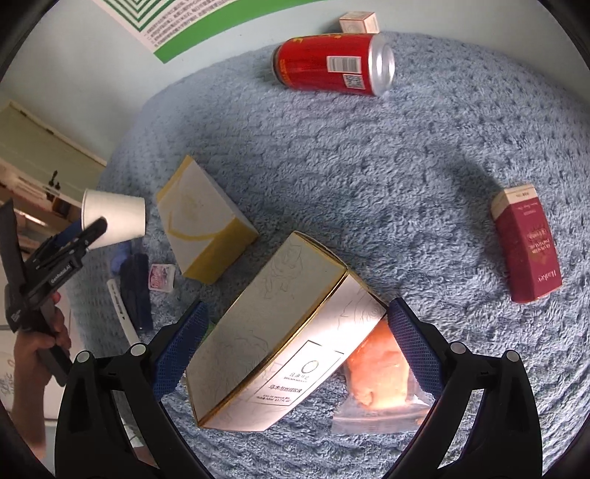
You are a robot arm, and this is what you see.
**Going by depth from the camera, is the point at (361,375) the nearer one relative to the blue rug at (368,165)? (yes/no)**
yes

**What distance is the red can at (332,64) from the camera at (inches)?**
The camera is 6.1 inches from the red can at (332,64).

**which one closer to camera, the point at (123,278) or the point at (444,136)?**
It looks like the point at (444,136) is nearer.

